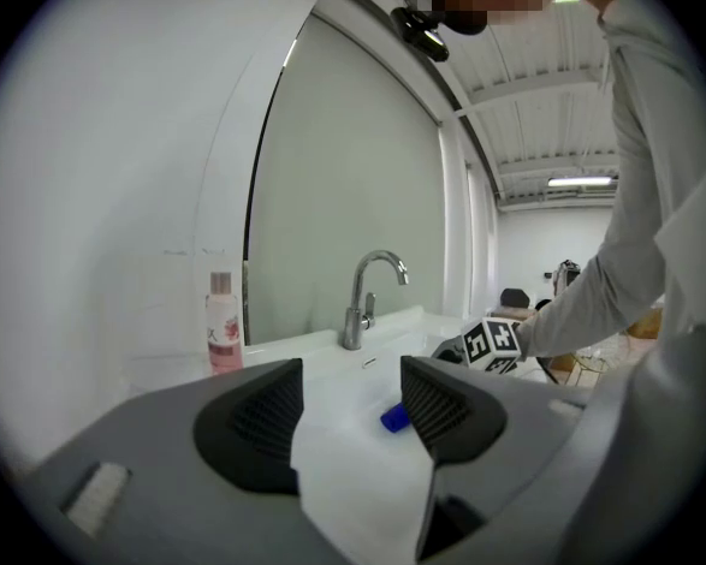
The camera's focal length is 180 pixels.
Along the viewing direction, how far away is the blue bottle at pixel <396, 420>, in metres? 0.350 m.
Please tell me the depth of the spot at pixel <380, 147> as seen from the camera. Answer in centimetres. 79.2 cm.
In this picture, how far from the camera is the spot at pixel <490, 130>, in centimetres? 152.4 cm.
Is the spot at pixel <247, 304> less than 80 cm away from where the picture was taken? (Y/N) Y.
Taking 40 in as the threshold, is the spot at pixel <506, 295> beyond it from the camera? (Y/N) Y.
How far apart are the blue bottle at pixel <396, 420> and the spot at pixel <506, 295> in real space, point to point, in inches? 108.9 in.
